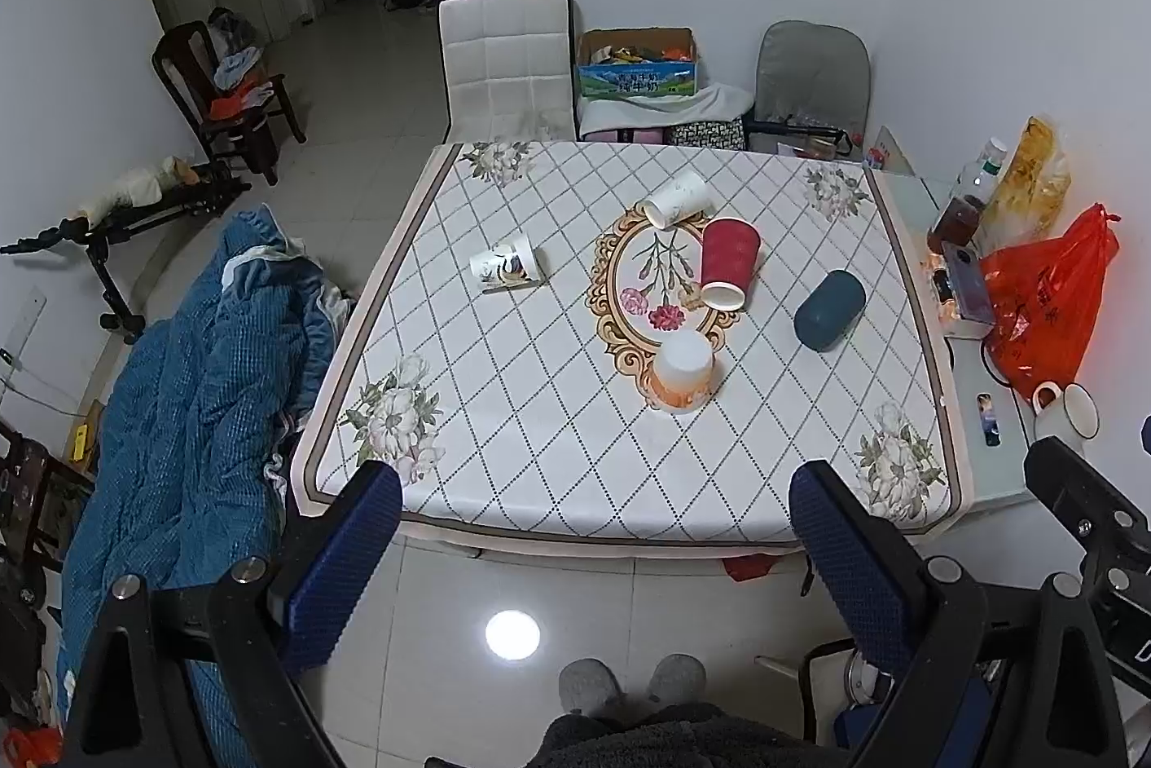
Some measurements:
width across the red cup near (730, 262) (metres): 0.08
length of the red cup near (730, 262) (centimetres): 13
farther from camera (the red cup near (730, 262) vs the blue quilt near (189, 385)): blue quilt
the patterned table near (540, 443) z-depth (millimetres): 571
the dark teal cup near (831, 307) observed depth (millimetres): 607
